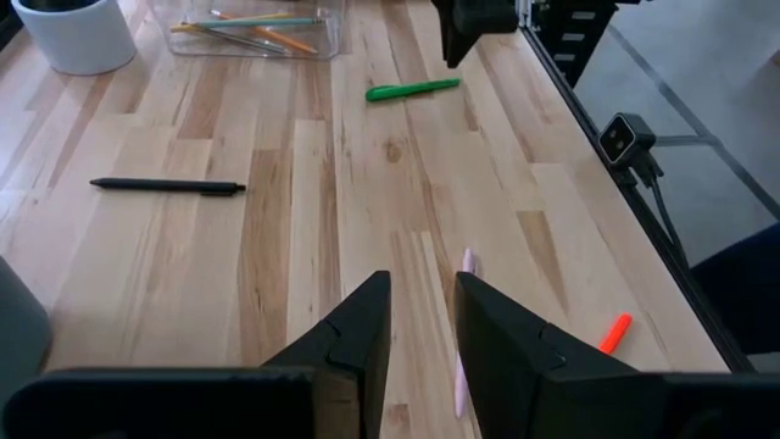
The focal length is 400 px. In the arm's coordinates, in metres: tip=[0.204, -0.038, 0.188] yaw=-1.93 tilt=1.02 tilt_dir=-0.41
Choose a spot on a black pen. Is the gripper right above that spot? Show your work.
Black pen: pixel (207, 188)
Going straight down, the gripper lands at: (384, 437)
Offset right in the image ≈ -0.179 m
Offset up in the image ≈ 0.214 m
Image right, in the arm's axes = (cos(yaw), sin(yaw)) = (cos(-1.93), sin(-1.93)) = (-0.352, -0.936)
Image up, in the arm's axes = (-sin(yaw), cos(yaw)) = (0.936, -0.352)
Move = offset right × image right + offset up × image up = -0.179 × (-0.352, -0.936) + 0.214 × (0.936, -0.352) = (0.263, 0.092) m
Target = tip + move = (0.204, -0.038) + (0.263, 0.092) = (0.467, 0.054) m
Distance to move = √(0.263² + 0.092²) = 0.279 m
Lined up (within 0.02 m)? 0.279 ≥ 0.02, so no
